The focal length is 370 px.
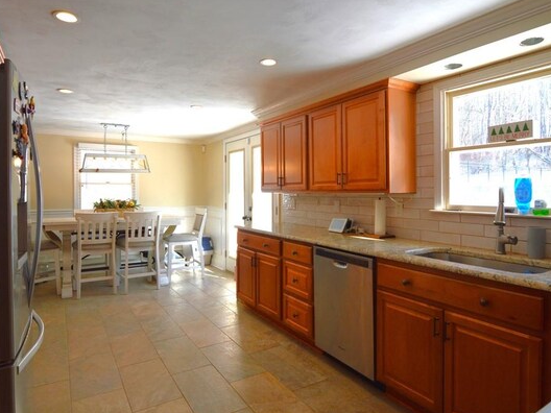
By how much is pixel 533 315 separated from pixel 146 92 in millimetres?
3559

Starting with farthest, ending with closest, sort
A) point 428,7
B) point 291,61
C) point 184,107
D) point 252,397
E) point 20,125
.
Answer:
point 184,107 → point 291,61 → point 252,397 → point 428,7 → point 20,125

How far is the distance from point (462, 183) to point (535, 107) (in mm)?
649

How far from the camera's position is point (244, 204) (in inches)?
217

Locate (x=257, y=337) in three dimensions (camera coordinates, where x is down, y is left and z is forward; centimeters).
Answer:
(117, 16, 336)

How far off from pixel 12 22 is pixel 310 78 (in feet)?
7.01

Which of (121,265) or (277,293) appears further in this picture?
(121,265)

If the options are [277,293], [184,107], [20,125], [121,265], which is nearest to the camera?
[20,125]

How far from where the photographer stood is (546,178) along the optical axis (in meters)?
2.25

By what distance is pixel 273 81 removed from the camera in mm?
3359

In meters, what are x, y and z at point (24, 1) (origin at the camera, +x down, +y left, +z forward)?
(-1.07, 1.31, 1.97)

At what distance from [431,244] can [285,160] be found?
178 centimetres

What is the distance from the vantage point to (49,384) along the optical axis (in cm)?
259

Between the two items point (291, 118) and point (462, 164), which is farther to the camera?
point (291, 118)

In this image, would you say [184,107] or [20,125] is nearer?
[20,125]

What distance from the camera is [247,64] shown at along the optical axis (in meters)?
2.90

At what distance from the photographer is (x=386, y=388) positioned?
2.39 m

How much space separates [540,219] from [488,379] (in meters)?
1.02

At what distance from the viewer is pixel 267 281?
363 centimetres

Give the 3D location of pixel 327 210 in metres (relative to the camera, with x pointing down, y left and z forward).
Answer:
(0.04, -0.53, 3.84)

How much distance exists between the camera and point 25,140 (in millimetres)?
1662

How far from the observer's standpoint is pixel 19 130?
5.17 feet

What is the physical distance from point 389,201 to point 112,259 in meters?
3.55
